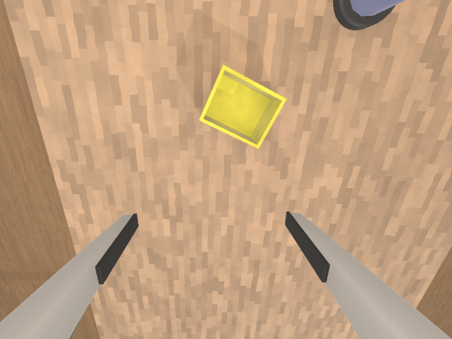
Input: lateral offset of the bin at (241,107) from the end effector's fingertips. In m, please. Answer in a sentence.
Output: The lateral move that lines the hand up with the bin at (241,107) is 0.056 metres to the right.
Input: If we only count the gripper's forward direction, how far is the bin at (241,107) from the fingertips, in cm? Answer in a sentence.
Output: The fingertips would draw even with the bin at (241,107) after a forward move of 31.3 centimetres.
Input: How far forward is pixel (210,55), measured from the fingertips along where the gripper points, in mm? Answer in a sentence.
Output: The forward distance from the fingertips along the tool axis to pixel (210,55) is 311 millimetres.
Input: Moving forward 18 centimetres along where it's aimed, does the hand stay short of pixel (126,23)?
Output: yes
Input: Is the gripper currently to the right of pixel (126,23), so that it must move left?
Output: yes
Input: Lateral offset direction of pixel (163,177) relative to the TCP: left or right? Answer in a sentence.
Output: Pixel (163,177) lies to the gripper's left.
